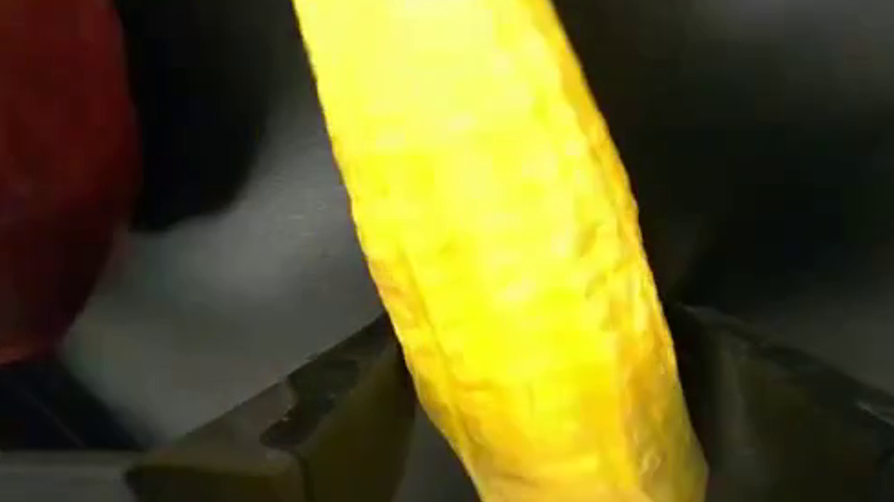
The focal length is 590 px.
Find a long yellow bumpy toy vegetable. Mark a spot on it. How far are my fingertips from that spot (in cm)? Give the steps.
Where the fingertips would meet: at (552, 329), depth ~ 11.0 cm
Long yellow bumpy toy vegetable: at (493, 240), depth ~ 7.0 cm
Ahead = object depth - fingertip depth = 7.0 - 11.0 = -4.0 cm
Right of the fingertips ~ -1.1 cm
Down from the fingertips ~ -1.7 cm
Total distance = sqrt(ahead**2 + right**2 + down**2) = sqrt((-4.0)**2 + (-1.1)**2 + (-1.7)**2) = 4.5 cm
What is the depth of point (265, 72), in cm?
10.0
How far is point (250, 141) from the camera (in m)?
0.106
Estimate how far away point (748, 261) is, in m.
0.099
